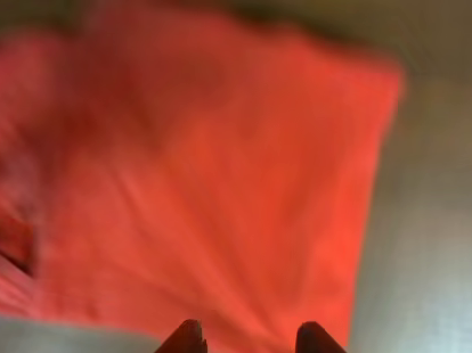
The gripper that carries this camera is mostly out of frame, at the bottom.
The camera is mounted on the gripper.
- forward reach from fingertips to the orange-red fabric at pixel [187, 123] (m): 0.13
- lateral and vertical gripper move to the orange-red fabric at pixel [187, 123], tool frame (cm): left 3, then up 3
